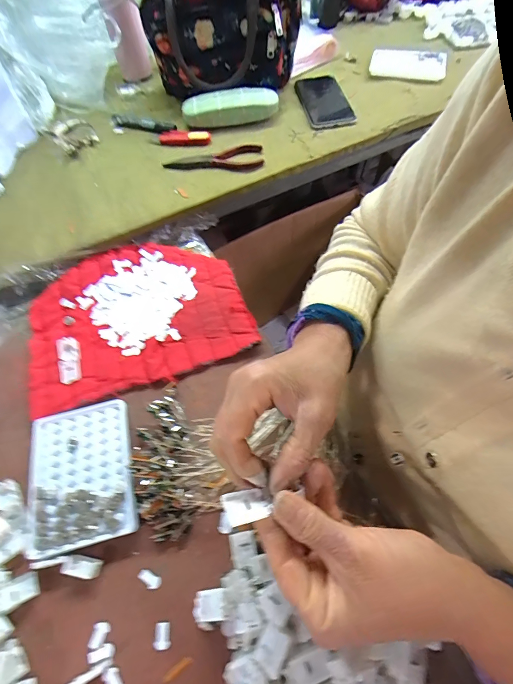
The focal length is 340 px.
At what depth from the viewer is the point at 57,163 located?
0.553m

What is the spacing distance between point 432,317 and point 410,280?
4.2cm

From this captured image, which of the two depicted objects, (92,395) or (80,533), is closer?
(80,533)

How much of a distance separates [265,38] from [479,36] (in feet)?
1.583

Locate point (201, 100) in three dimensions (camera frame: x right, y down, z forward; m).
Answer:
(-0.093, -0.399, 0.567)

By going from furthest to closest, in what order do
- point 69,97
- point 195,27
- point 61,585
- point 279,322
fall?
point 279,322 → point 69,97 → point 195,27 → point 61,585

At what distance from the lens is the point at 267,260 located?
892 mm

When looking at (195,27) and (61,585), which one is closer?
(61,585)

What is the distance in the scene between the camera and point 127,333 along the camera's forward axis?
41.5 cm

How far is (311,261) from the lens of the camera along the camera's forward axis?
1104 mm

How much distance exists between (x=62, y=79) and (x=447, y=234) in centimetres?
75.4

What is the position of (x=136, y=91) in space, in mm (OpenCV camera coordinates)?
(-237, -492, 668)

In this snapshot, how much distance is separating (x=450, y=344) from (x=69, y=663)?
387 mm

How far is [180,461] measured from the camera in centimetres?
32.1

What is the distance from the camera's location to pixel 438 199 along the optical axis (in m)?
0.254

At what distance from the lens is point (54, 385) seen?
382 millimetres

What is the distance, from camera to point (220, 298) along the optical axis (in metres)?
0.443

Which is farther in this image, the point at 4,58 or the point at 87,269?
the point at 4,58

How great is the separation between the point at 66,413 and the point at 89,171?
1.276 feet

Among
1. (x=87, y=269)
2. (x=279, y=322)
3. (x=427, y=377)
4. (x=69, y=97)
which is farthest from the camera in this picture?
(x=279, y=322)

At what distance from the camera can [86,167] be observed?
541mm

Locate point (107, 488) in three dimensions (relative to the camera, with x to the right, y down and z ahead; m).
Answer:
(-0.145, 0.142, 0.321)

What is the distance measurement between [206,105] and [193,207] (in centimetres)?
20.7
